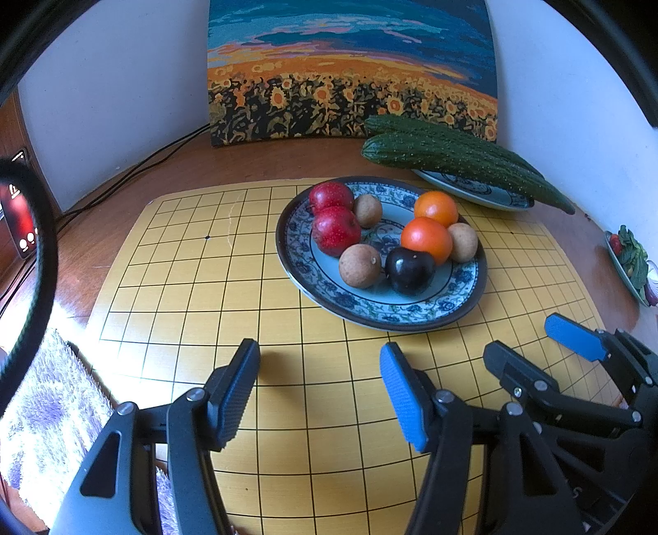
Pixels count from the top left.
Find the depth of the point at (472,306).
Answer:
Its depth is about 124 millimetres.
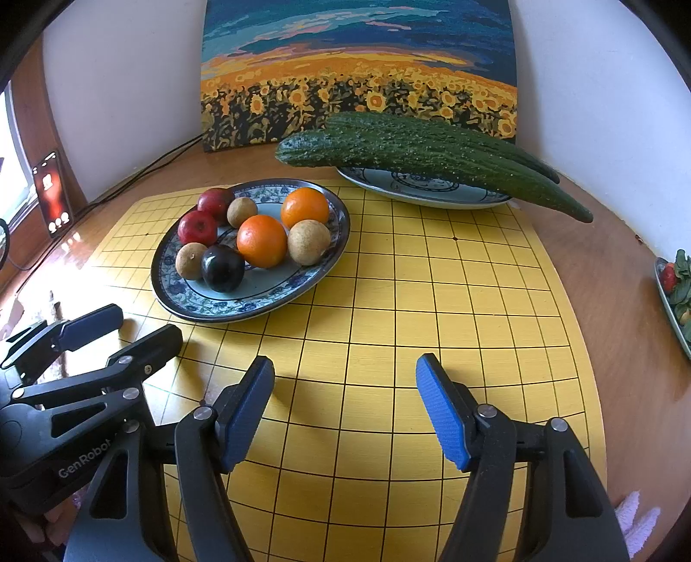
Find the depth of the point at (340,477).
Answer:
Its depth is about 93 millimetres.
